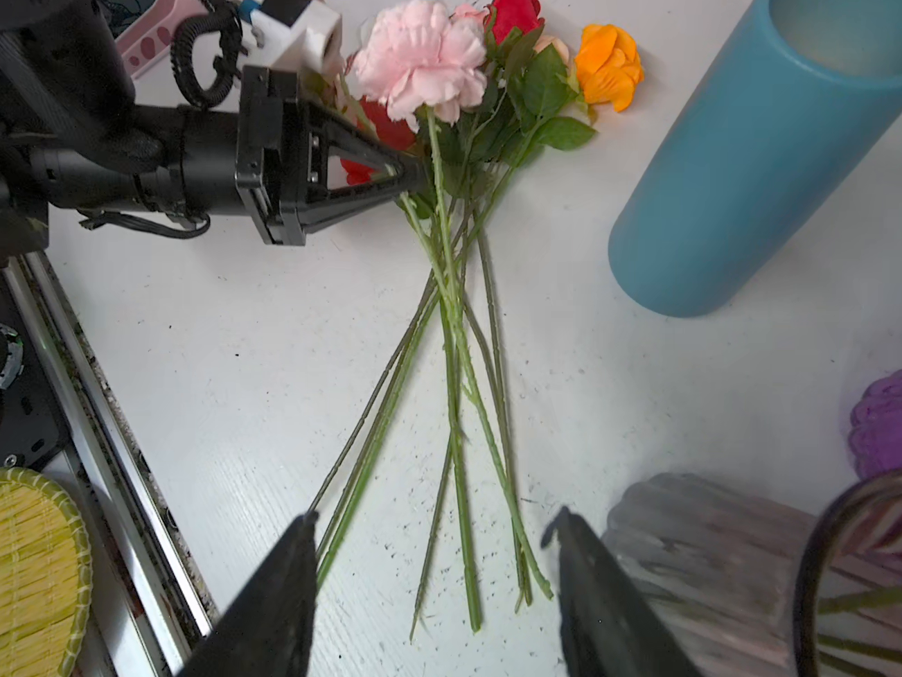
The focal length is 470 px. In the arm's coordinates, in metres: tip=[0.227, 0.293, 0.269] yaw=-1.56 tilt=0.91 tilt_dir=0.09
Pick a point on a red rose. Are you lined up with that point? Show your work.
Red rose: at (516, 2)
Spot straight below the gripper: (471, 514)
Offset right in the picture: about 0.056 m
Offset up in the picture: about 0.368 m
Picture right, in the arm's axes = (cos(yaw), sin(yaw)) = (cos(-1.56), sin(-1.56)) = (0.011, -1.000)
Picture up, in the arm's axes = (-sin(yaw), cos(yaw)) = (1.000, 0.011)
Move = offset right * picture right + offset up * picture up = 0.056 * (0.011, -1.000) + 0.368 * (1.000, 0.011) = (0.369, -0.052) m
Target = tip + move = (0.227, 0.293) + (0.369, -0.052) = (0.596, 0.241) m
Length of the move = sqrt(0.369^2 + (-0.052)^2) = 0.373 m
Lined up (within 0.02 m)? 0.373 >= 0.02, so no
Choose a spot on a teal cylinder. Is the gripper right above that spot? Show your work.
Teal cylinder: at (839, 42)
Spot straight below the gripper: (471, 514)
Offset right in the picture: about 0.185 m
Offset up in the picture: about 0.187 m
Picture right, in the arm's axes = (cos(yaw), sin(yaw)) = (cos(-1.56), sin(-1.56)) = (0.011, -1.000)
Picture up, in the arm's axes = (-sin(yaw), cos(yaw)) = (1.000, 0.011)
Move = offset right * picture right + offset up * picture up = 0.185 * (0.011, -1.000) + 0.187 * (1.000, 0.011) = (0.189, -0.183) m
Target = tip + move = (0.227, 0.293) + (0.189, -0.183) = (0.416, 0.110) m
Length of the move = sqrt(0.189^2 + (-0.183)^2) = 0.263 m
Lined up (within 0.02 m)? 0.263 >= 0.02, so no
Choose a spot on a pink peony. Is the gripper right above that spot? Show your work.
Pink peony: at (423, 54)
Spot straight below the gripper: (471, 514)
Offset right in the picture: about -0.013 m
Offset up in the picture: about 0.233 m
Picture right, in the arm's axes = (cos(yaw), sin(yaw)) = (cos(-1.56), sin(-1.56)) = (0.011, -1.000)
Picture up, in the arm's axes = (-sin(yaw), cos(yaw)) = (1.000, 0.011)
Move = offset right * picture right + offset up * picture up = -0.013 * (0.011, -1.000) + 0.233 * (1.000, 0.011) = (0.233, 0.016) m
Target = tip + move = (0.227, 0.293) + (0.233, 0.016) = (0.460, 0.309) m
Length of the move = sqrt(0.233^2 + 0.016^2) = 0.234 m
Lined up (within 0.02 m)? 0.234 >= 0.02, so no
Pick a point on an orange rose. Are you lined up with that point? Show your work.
Orange rose: at (608, 65)
Spot straight below the gripper: (471, 514)
Offset right in the picture: about 0.134 m
Offset up in the picture: about 0.328 m
Picture right, in the arm's axes = (cos(yaw), sin(yaw)) = (cos(-1.56), sin(-1.56)) = (0.011, -1.000)
Picture up, in the arm's axes = (-sin(yaw), cos(yaw)) = (1.000, 0.011)
Move = offset right * picture right + offset up * picture up = 0.134 * (0.011, -1.000) + 0.328 * (1.000, 0.011) = (0.329, -0.130) m
Target = tip + move = (0.227, 0.293) + (0.329, -0.130) = (0.556, 0.163) m
Length of the move = sqrt(0.329^2 + (-0.130)^2) = 0.354 m
Lined up (within 0.02 m)? 0.354 >= 0.02, so no
